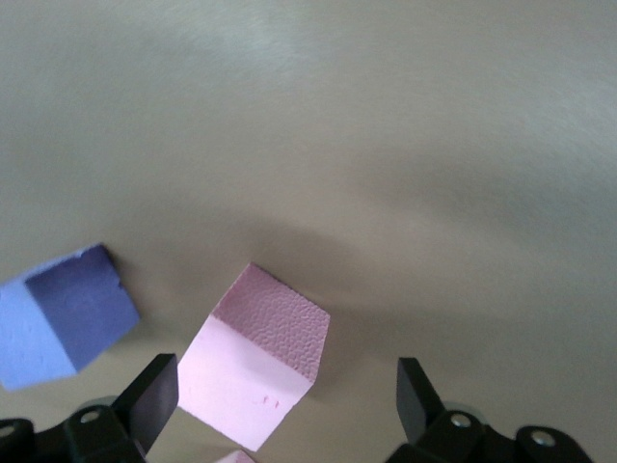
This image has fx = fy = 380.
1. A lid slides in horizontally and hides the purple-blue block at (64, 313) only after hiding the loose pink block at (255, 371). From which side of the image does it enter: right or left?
right
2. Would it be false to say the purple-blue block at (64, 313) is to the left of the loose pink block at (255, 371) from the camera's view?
no
